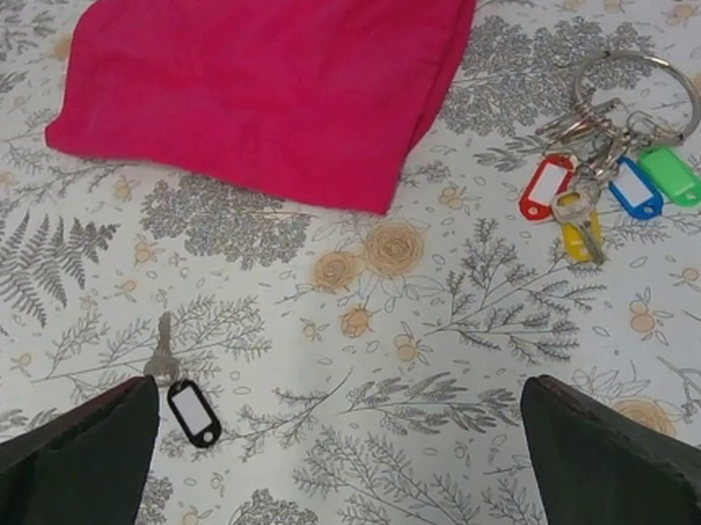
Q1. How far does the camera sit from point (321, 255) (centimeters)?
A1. 42.8 cm.

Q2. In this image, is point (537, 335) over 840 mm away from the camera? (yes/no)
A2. No.

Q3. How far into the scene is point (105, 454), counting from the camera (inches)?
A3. 4.5 in.

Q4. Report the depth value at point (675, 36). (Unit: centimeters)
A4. 45.2 cm.

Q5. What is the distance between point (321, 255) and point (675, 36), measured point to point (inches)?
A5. 11.3 in.

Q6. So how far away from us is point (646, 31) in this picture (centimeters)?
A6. 45.8 cm.

